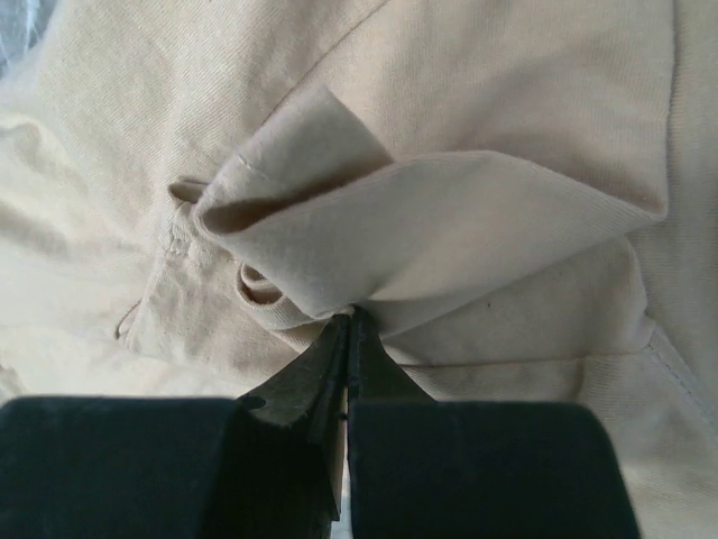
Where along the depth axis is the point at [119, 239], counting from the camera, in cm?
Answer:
17.2 centimetres
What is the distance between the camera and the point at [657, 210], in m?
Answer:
0.098 metres
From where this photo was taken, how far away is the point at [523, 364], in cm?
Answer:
12.7 centimetres
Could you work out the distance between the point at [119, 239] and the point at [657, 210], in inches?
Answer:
7.0 inches
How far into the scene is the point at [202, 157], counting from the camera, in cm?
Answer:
13.3 centimetres
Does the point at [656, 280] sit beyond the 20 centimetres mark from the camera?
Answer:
no
